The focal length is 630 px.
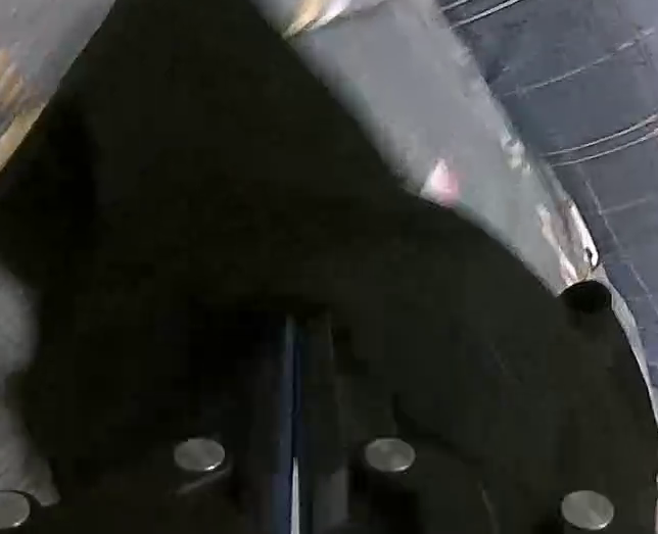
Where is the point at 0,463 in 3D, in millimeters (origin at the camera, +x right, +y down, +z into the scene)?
(-73, 47, 124)

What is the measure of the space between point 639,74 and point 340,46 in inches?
10.03

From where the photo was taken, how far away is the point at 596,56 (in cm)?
37.1

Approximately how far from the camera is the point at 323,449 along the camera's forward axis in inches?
3.33

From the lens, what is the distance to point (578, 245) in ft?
1.61

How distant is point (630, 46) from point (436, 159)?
0.18m

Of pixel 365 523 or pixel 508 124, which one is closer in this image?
pixel 365 523

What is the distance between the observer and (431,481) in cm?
7.5

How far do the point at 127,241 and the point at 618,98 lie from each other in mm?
376

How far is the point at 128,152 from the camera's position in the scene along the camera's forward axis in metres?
0.15

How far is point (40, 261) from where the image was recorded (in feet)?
0.44

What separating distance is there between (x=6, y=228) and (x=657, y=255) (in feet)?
1.91

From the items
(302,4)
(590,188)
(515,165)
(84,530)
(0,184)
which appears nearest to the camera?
(84,530)

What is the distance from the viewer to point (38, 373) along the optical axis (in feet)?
0.43

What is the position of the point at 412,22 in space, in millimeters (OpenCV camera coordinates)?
(43, -122, 297)

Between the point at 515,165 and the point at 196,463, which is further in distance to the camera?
the point at 515,165

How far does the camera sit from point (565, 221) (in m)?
0.47

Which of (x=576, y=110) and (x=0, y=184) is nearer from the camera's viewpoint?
(x=0, y=184)

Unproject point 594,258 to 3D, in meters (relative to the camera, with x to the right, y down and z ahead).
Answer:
(0.239, -0.001, 0.532)

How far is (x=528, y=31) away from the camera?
14.20 inches

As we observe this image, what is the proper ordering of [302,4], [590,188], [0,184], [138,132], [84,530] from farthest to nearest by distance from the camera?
[590,188], [302,4], [138,132], [0,184], [84,530]

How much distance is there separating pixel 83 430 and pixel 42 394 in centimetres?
1.3
